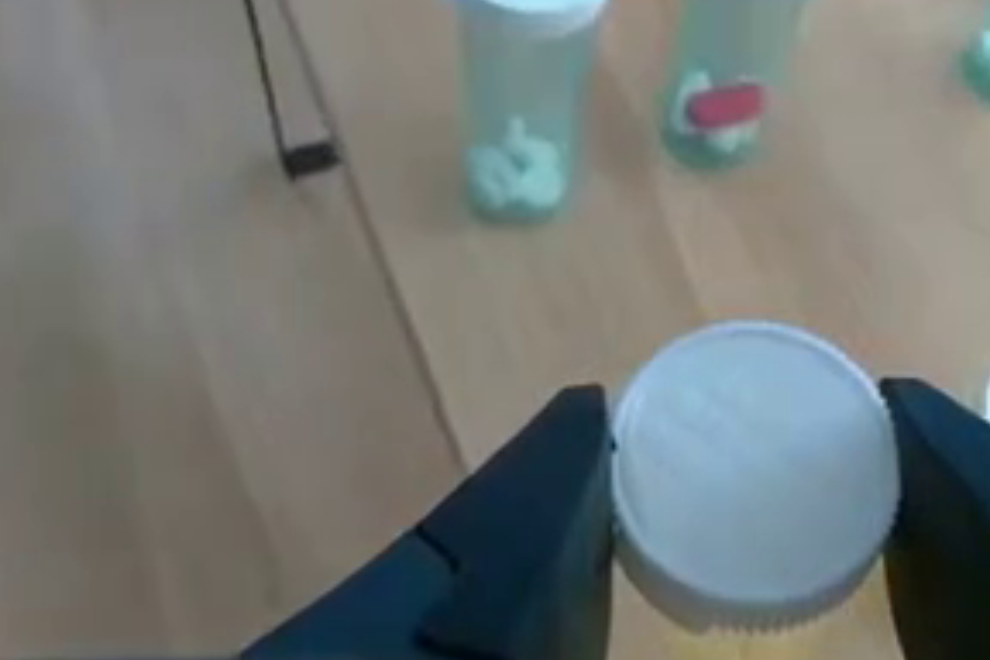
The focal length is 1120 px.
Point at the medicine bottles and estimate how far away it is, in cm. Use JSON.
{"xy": [527, 60], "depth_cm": 18.4}
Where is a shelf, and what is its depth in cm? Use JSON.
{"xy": [390, 273], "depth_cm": 21.3}
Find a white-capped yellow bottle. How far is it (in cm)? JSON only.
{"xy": [747, 493], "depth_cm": 9.3}
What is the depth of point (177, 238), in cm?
37.6
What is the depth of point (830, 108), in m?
0.252
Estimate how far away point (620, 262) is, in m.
0.221
